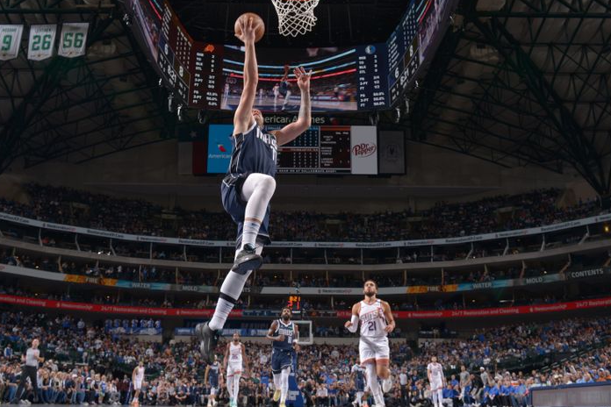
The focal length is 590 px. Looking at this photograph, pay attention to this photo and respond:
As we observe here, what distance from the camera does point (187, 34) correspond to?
3131 cm

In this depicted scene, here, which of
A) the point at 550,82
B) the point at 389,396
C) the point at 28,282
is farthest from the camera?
the point at 28,282

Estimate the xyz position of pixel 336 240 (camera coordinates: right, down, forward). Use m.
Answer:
(2.45, 2.94, 46.55)

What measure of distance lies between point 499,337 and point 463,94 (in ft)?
53.5

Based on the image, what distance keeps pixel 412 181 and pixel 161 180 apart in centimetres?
2053

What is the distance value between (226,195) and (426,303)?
143 feet

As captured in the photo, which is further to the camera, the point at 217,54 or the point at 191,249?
the point at 191,249

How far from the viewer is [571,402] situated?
62.4 ft

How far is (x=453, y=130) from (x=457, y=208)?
23.3 feet

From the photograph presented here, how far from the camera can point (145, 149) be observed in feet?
158

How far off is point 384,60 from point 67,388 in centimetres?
2220

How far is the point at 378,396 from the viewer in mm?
10189

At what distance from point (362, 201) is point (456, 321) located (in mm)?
12708

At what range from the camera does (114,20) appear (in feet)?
97.2

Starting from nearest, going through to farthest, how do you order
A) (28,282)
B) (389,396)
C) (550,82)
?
(389,396)
(550,82)
(28,282)

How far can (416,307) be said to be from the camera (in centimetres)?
4477

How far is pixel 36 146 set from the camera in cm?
4447

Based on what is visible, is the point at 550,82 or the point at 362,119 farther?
the point at 362,119

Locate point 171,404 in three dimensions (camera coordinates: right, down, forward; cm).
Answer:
(-590, 887, 2582)

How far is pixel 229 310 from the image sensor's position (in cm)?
600

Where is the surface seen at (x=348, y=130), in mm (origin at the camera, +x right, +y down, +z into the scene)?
(2609, -4506, 36139)

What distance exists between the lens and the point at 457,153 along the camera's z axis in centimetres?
4887

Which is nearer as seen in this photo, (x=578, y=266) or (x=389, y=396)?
(x=389, y=396)
